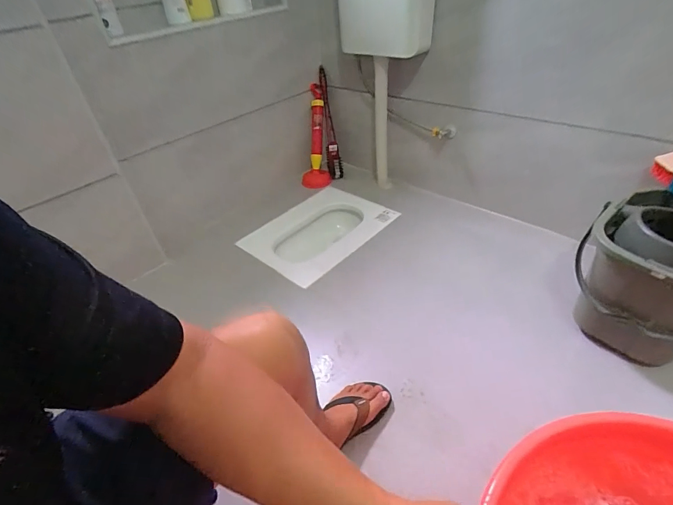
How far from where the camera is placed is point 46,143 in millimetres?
899

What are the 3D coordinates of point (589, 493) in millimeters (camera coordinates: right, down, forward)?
(440, 419, 627)

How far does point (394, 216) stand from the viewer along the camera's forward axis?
1.441m

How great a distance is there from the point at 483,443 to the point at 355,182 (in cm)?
112.6

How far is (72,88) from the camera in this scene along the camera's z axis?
901 millimetres

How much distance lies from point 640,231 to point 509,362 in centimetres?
46.4

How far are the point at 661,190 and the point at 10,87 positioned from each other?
1.573 meters

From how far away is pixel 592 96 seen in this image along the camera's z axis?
1087mm

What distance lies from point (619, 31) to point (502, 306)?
2.633 feet

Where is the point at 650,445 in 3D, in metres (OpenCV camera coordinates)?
(0.535, 0.329, 0.613)

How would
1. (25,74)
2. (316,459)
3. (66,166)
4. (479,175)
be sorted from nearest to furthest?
(316,459) < (25,74) < (66,166) < (479,175)

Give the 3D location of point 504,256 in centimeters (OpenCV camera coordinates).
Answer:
(59.6, 1.4, 127.7)

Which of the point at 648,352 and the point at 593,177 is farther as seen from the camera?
the point at 593,177

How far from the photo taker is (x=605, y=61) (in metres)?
1.001

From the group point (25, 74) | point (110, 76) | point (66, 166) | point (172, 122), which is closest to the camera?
point (25, 74)

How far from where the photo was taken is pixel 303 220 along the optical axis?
1576 mm

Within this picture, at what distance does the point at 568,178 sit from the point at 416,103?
62.4 cm

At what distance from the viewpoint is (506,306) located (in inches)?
45.60

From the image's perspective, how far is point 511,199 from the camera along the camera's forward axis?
150.0 cm

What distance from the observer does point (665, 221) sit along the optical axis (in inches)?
33.86

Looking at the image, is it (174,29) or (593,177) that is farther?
(593,177)

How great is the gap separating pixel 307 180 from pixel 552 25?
3.397 ft

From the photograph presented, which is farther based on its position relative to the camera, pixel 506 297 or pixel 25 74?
pixel 506 297
